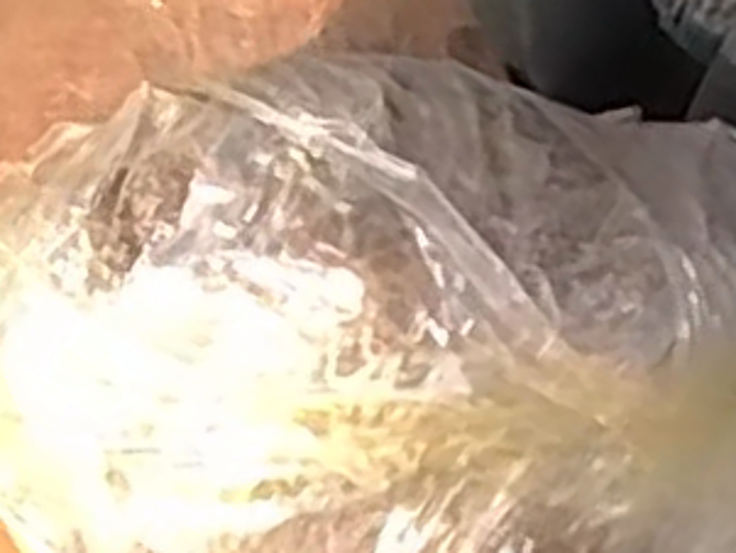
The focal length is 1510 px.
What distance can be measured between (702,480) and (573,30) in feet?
0.724

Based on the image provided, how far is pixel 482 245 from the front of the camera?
344 mm

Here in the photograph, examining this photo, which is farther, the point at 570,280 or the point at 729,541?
the point at 729,541

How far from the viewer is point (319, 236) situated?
0.333 m

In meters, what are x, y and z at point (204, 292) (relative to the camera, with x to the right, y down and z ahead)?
(-0.037, 0.004, 0.340)

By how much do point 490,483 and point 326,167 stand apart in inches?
3.54

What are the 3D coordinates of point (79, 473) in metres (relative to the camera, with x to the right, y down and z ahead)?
(-0.072, 0.049, 0.374)

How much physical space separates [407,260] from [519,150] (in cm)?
5.1

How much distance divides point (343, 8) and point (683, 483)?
31.9 cm

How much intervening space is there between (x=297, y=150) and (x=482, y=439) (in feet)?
0.271

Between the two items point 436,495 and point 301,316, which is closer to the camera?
point 301,316

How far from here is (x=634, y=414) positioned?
1.207 feet

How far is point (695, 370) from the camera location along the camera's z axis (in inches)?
14.60

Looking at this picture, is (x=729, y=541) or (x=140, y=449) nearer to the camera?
(x=140, y=449)

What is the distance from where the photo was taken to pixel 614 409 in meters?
0.366

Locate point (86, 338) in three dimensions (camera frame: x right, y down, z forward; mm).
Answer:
(-66, 15, 356)

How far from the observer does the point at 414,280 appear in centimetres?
33.7

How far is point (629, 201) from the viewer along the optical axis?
371 millimetres

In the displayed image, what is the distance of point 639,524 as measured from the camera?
1.299ft

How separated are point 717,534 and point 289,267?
14.0 cm

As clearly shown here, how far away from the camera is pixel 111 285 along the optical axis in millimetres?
346
